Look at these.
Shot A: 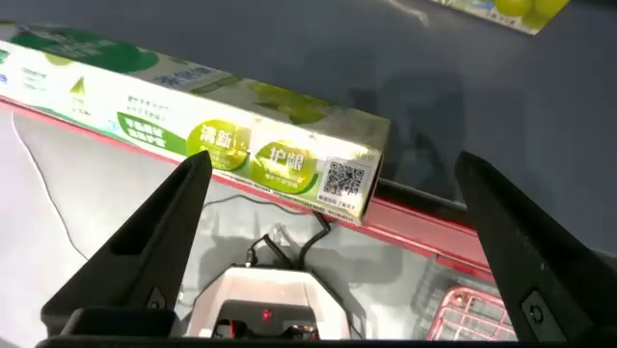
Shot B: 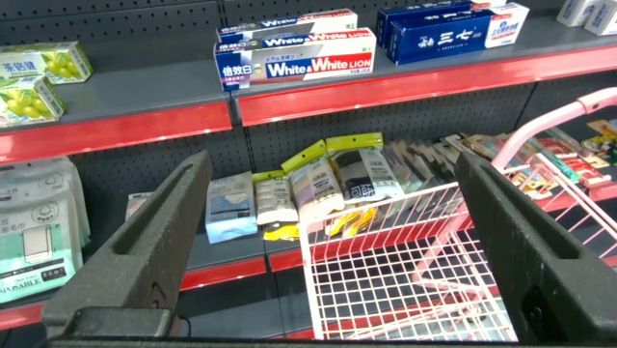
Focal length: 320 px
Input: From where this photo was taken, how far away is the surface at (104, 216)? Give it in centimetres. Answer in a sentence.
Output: The depth is 84.4 centimetres.
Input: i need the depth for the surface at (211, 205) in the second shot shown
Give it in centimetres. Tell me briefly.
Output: Maybe 79.8 centimetres.
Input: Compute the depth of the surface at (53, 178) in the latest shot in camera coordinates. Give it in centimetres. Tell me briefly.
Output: Approximately 76.8 centimetres.
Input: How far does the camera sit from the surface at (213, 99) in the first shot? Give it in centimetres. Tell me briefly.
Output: Depth: 14.9 centimetres.
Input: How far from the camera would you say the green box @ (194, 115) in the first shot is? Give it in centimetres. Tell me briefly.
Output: 15.2 centimetres from the camera.
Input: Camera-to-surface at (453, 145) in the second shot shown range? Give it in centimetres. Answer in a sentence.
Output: It's 99.2 centimetres away.
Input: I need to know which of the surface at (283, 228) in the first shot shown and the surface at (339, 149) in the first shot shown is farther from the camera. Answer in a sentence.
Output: The surface at (283, 228) in the first shot shown is the more distant one.
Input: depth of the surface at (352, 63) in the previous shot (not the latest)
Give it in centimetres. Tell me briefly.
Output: Approximately 19.6 centimetres.
